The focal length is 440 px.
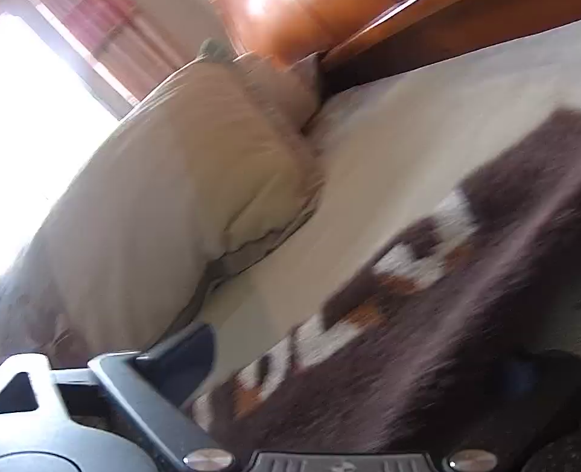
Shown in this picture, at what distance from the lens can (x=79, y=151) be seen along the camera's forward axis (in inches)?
91.40

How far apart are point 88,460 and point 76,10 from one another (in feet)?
8.687

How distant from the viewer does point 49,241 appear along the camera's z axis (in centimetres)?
51.5

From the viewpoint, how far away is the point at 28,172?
2.291 meters

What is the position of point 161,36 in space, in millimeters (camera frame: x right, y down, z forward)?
(-710, -1049, 2168)

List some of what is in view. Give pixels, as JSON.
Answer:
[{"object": "brown sleeve", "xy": [479, 247]}]

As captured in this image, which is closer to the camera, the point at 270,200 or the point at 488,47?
the point at 488,47

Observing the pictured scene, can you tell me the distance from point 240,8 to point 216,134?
425 millimetres

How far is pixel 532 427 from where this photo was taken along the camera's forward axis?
60 mm

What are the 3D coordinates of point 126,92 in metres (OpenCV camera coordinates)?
(-0.881, -0.741, 2.178)

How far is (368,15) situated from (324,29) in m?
0.140

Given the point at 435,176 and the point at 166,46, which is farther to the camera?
the point at 166,46

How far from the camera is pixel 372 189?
30.2 cm

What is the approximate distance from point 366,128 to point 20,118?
8.296ft

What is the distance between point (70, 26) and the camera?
2070 mm

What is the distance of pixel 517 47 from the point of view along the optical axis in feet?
0.821

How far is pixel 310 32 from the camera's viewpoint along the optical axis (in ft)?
2.075

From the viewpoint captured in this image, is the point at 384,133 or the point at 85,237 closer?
the point at 384,133
